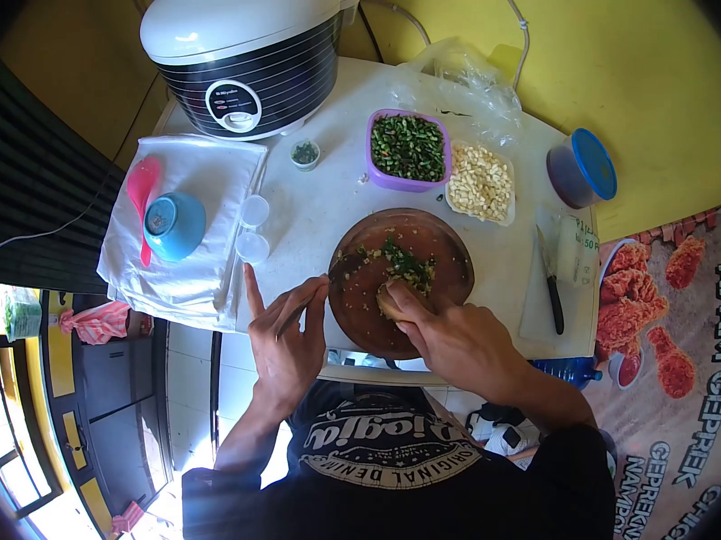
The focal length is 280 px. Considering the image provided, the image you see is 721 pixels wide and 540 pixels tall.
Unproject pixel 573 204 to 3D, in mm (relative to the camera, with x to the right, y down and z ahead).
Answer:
(440, -134, 436)

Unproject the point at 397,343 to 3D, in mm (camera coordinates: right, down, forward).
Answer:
(48, 96, 349)

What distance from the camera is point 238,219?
13.81 inches

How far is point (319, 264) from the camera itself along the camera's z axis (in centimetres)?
36.7

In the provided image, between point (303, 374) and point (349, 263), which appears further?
point (349, 263)

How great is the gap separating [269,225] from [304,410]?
0.300 meters

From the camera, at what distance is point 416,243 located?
36.7 centimetres

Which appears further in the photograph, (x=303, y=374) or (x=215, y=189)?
(x=215, y=189)

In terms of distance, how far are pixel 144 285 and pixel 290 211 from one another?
0.250 metres

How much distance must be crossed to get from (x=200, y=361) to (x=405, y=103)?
1.355m

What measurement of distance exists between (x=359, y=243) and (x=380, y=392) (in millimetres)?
264

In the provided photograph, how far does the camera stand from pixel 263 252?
1.145 feet

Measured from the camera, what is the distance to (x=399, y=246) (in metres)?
0.361

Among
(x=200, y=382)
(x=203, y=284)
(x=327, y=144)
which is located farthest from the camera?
(x=200, y=382)

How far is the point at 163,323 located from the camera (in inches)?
42.00

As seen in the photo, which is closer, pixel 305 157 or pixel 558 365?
pixel 305 157

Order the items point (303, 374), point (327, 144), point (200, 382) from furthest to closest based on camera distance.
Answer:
point (200, 382)
point (327, 144)
point (303, 374)

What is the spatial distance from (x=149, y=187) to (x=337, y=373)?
0.404 m

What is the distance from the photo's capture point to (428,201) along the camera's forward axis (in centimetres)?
39.5

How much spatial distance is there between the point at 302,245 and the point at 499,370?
28.2 centimetres

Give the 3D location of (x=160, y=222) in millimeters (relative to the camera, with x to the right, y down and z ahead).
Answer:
(-262, -61, 290)

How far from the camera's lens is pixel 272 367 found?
235 mm

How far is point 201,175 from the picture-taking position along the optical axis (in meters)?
0.352
